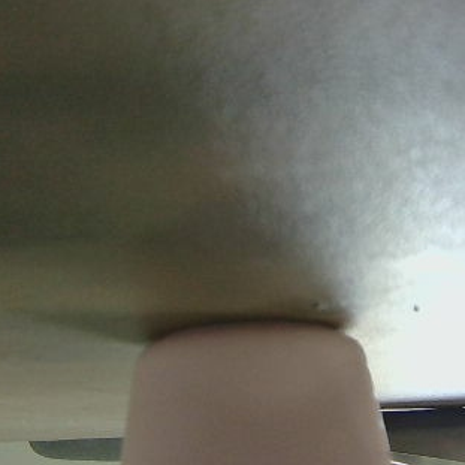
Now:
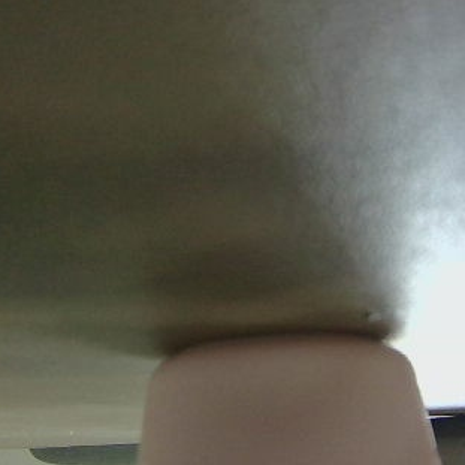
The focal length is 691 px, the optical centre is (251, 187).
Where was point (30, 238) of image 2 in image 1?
[29, 238]
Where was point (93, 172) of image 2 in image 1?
[74, 191]
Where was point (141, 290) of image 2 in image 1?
[120, 281]
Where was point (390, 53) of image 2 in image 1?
[265, 118]
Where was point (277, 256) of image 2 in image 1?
[225, 253]
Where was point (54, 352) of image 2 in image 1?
[51, 336]
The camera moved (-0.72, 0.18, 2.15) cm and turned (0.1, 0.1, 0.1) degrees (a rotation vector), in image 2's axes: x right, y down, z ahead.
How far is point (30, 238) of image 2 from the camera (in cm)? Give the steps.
In image 1: (29, 238)
Lens distortion: small
Without the rotation = (29, 238) rotated by (-0.1, -0.1, -0.1) degrees = (28, 240)
Shift in x = 28 − 30 = -2 px, too small to triangulate
Estimated depth ≈ 7.2 cm
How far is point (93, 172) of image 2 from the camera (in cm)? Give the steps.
In image 1: (74, 191)
Lens distortion: small
Without the rotation = (74, 191) rotated by (-0.1, -0.1, -0.1) degrees = (73, 193)
Shift in y = 193 − 172 = 21 px
Pixels from centre = 193 − 187 = 6 px
Depth = (focal length × move down − pixels from centre × move ahead) ÷ shift = (691 × 0.18 − 6 × 2.15) ÷ 21 = (124.38 − 12.9) ÷ 21 = 111.48 ÷ 21 = 5.3 cm
